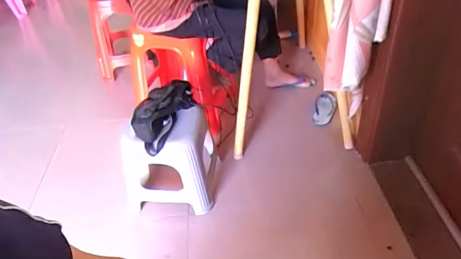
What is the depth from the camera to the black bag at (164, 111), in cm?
128.7
